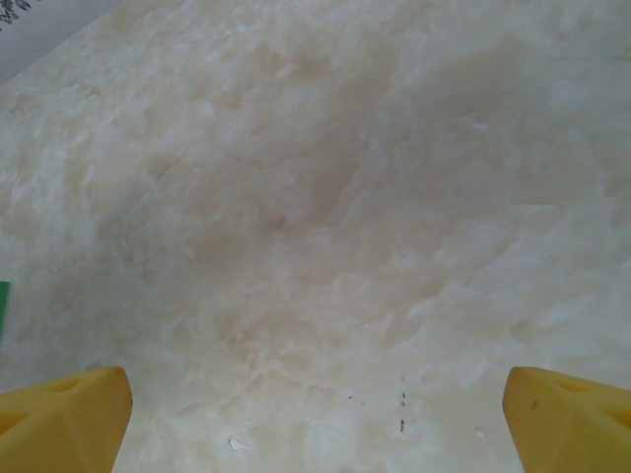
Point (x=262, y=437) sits 251 mm from the camera.
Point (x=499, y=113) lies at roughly 235 mm from the camera.
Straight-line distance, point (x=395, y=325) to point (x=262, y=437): 114 mm.
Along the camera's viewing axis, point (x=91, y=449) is 79 mm out.
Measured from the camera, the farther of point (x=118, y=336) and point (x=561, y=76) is point (x=118, y=336).
